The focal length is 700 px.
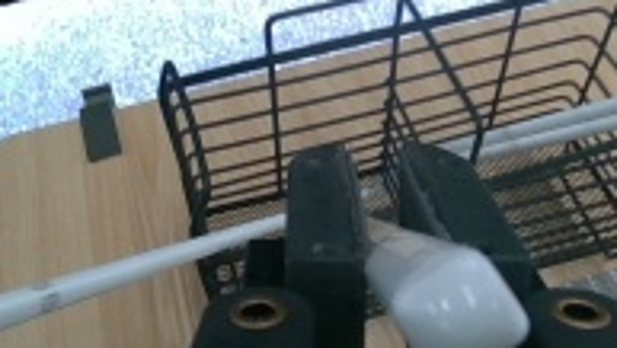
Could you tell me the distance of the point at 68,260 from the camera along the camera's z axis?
0.378 m

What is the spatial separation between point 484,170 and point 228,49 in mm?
1024

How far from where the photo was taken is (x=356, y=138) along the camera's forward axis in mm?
414

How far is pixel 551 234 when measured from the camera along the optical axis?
14.54 inches

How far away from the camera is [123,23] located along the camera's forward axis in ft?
4.642

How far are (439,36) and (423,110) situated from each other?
0.067 meters

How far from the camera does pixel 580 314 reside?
73 millimetres

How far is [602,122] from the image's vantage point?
10.84 inches

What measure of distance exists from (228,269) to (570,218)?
185 mm

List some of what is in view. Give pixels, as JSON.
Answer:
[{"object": "basket", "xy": [468, 116]}]

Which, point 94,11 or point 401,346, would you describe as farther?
point 94,11

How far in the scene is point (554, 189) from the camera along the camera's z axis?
1.272ft

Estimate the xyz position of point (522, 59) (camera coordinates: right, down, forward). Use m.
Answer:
(0.140, -0.075, 0.451)

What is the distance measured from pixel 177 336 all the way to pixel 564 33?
317 mm

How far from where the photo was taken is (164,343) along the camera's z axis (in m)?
0.348

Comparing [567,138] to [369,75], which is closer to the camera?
[567,138]

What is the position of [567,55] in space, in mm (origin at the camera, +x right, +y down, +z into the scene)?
(169, -77, 451)
